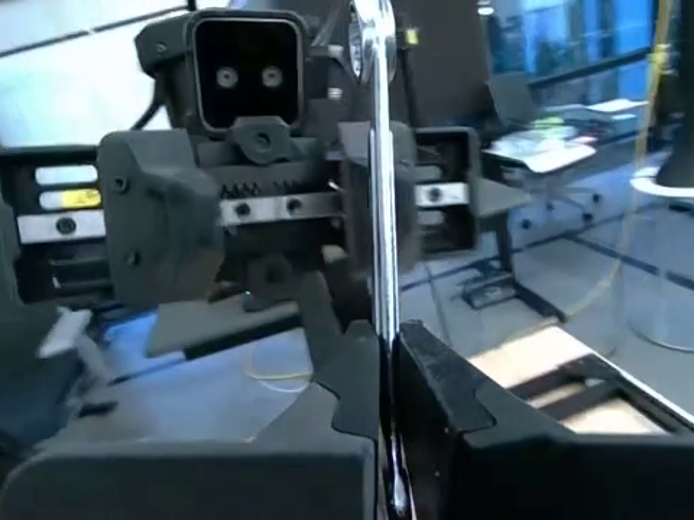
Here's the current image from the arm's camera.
Q: Tell me the distance from the camera to the surface at (133, 84). Answer in a sentence.
A: Along the camera's viewing axis, the surface at (133, 84) is 2.44 m out.
Q: What's the depth to the surface at (220, 345)? Answer in a sentence.
A: The depth of the surface at (220, 345) is 0.88 m.
Q: What's the spatial distance between the surface at (42, 185) and the surface at (220, 345)? Reply in plain English.
A: Straight-line distance, the surface at (42, 185) to the surface at (220, 345): 0.75 m.
Q: What's the z-distance of the surface at (42, 185) from the camera? Answer in a sentence.
A: Along the camera's viewing axis, the surface at (42, 185) is 0.16 m out.
Q: So how far away from us is the surface at (61, 98) in this picture? Answer in a sentence.
A: The surface at (61, 98) sits 2.42 m from the camera.
Q: What distance is the surface at (19, 100) from the camera at? Answer in a sentence.
A: From the lens, the surface at (19, 100) is about 2.40 m away.
Q: Ranking the surface at (597, 237) and the surface at (242, 139) by distance from the camera, which comes out farther? Answer in a sentence.
A: Of the surface at (597, 237) and the surface at (242, 139), the more distant from the viewpoint is the surface at (597, 237).
